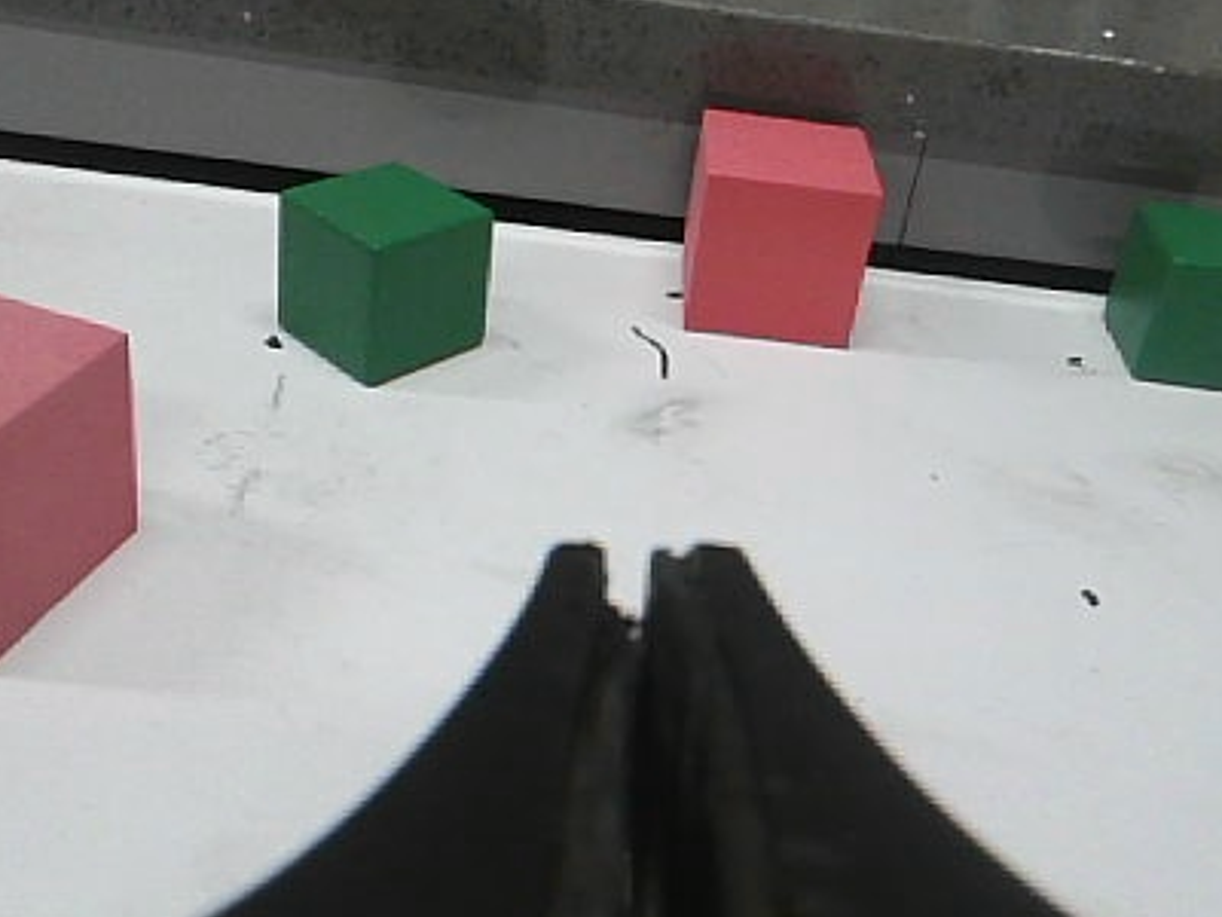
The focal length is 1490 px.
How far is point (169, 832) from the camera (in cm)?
30.8
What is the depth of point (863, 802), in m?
0.081
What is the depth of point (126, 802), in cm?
31.3
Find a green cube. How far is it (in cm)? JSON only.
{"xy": [386, 255], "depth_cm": 44.6}
